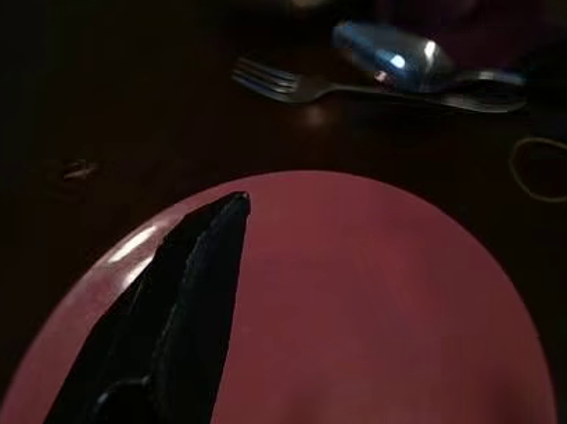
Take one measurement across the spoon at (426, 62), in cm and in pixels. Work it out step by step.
Actual span ≈ 2.6 cm
Endpoints: (417, 92), (433, 42)
Apparent span = √((433 - 417)² + (92 - 42)²) = 52 px
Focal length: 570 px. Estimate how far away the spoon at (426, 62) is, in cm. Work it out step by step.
Depth = focal length × actual span / apparent span = 570 × 2.6 / 52 = 28.5 cm
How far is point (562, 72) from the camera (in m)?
0.25
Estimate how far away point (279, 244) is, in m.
0.27
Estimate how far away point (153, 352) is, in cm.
6.7
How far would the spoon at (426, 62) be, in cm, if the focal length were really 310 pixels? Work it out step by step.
Depth = focal length × actual span / apparent span = 310 × 2.6 / 52 = 15.5 cm
